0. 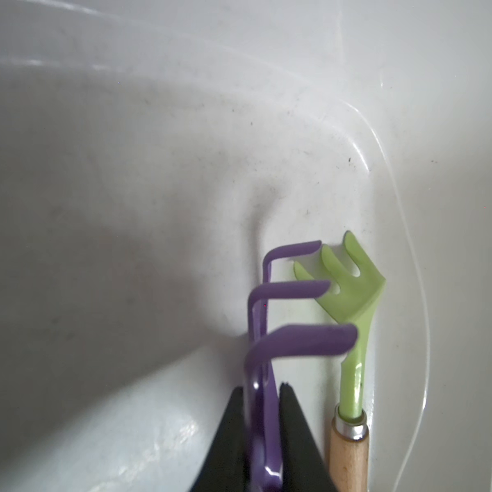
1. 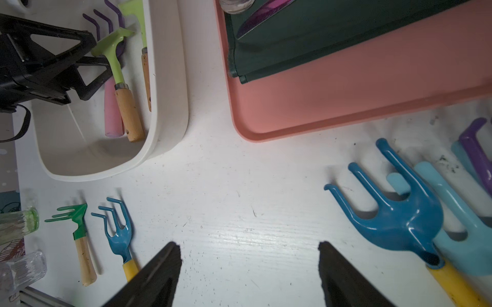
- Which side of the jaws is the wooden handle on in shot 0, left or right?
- Right.
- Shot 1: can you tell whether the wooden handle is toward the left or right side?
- Left.
